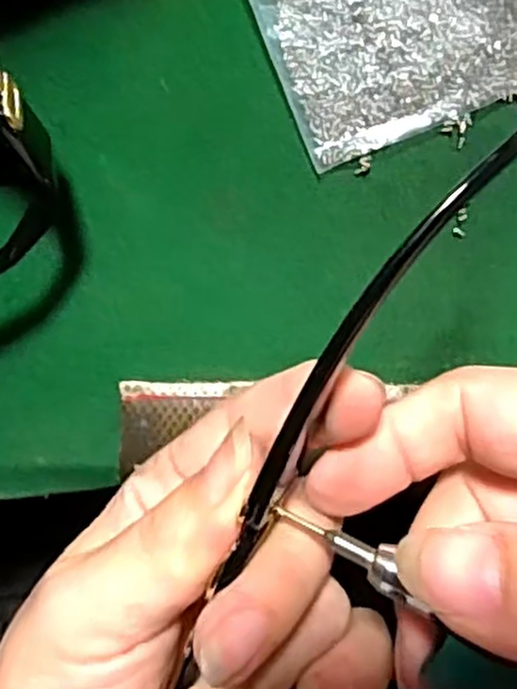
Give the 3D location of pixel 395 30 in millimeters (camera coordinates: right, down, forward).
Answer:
(40, -90, 199)

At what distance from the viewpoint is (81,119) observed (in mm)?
217

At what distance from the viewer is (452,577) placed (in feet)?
0.413

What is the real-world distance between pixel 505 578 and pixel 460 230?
12.2 centimetres

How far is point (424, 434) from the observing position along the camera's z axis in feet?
0.507

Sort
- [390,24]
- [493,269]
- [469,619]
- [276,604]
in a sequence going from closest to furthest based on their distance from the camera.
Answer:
[469,619], [276,604], [390,24], [493,269]

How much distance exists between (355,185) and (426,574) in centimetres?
12.4

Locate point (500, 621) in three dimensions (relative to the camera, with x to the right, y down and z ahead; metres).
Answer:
(0.038, 0.042, 0.121)

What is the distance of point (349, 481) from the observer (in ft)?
0.517

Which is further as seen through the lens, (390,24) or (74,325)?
(74,325)

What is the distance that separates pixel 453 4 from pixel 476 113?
1.30 inches

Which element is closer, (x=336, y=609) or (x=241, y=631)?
(x=241, y=631)

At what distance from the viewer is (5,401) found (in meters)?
0.237

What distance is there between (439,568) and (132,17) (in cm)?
17.2

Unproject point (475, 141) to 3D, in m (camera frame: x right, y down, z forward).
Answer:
(0.065, -0.061, 0.212)

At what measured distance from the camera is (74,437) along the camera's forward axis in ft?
0.788

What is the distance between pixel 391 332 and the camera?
0.226 meters

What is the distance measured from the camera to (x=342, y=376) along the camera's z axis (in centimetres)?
14.4

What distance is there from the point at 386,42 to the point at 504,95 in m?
0.039

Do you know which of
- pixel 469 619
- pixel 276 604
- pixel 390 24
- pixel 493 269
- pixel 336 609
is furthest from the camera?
pixel 493 269

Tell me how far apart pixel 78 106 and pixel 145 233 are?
0.043 metres

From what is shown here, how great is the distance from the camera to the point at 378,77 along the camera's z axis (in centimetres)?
20.4

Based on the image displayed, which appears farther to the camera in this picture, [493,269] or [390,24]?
[493,269]
